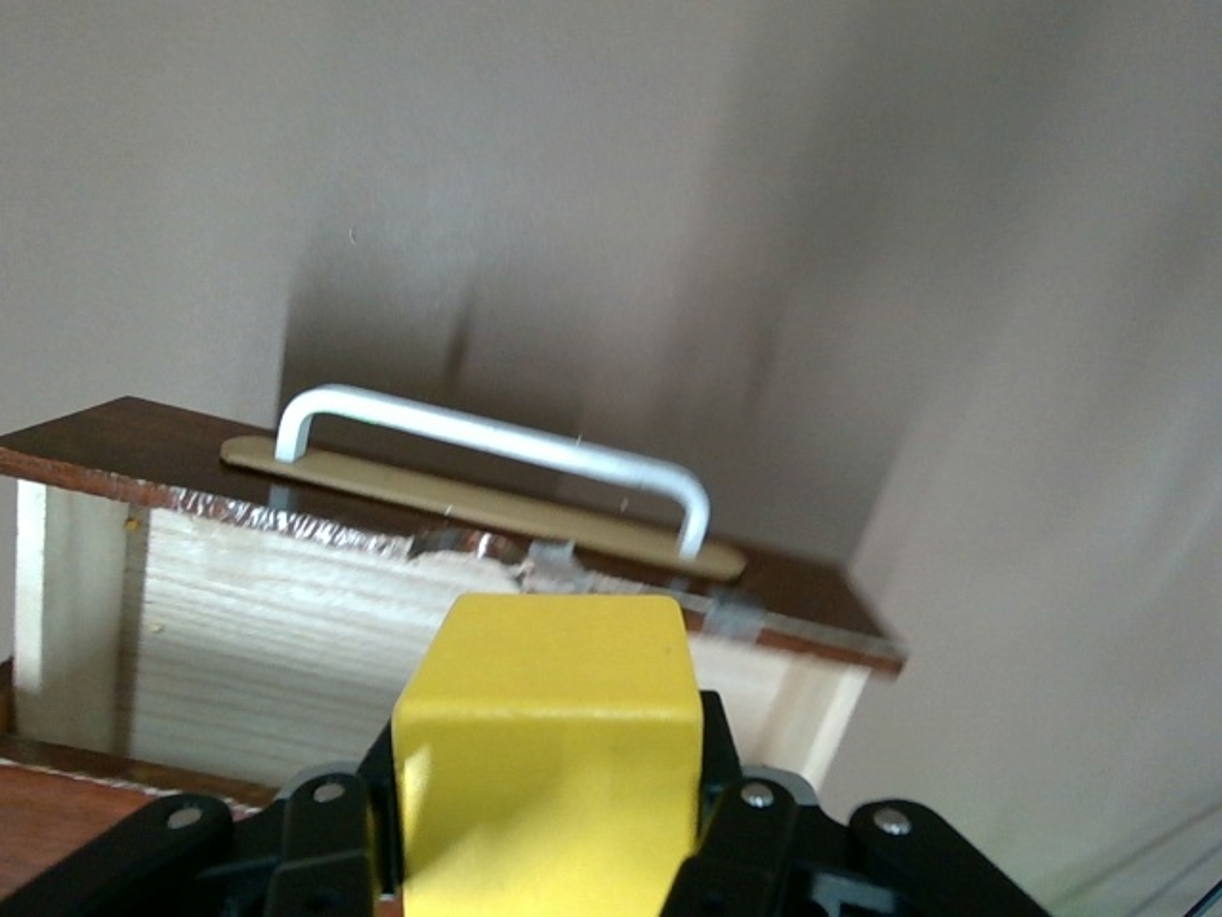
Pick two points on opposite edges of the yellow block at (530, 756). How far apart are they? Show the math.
True span ≈ 4.9 cm
Endpoints: (396, 756), (699, 756)
Apparent span = 699 - 396 = 303 px
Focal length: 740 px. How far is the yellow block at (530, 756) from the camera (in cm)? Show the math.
Depth = focal length * true span / apparent span = 740 * 4.9 / 303 = 12.0 cm
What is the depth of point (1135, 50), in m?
0.370
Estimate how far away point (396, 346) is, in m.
0.419
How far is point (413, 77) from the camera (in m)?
0.372
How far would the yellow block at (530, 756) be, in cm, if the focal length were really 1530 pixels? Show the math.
Depth = focal length * true span / apparent span = 1530 * 4.9 / 303 = 24.7 cm
